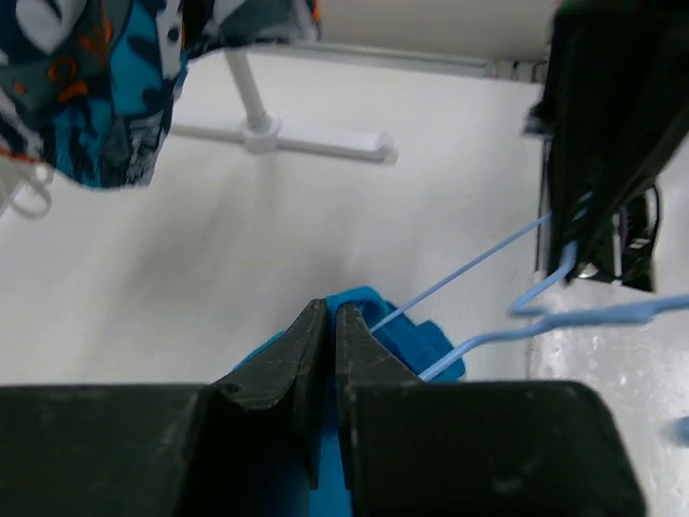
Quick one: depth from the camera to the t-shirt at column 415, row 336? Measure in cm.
42.9 cm
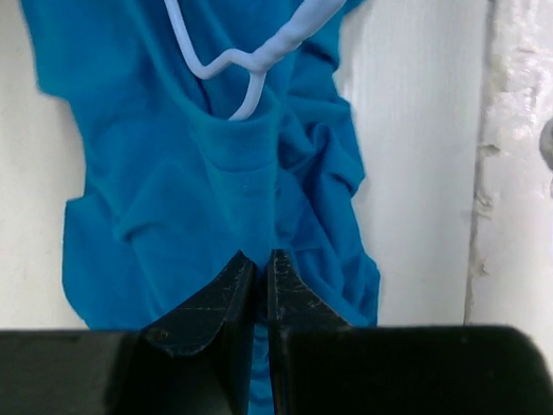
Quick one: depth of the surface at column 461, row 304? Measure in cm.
27.5 cm
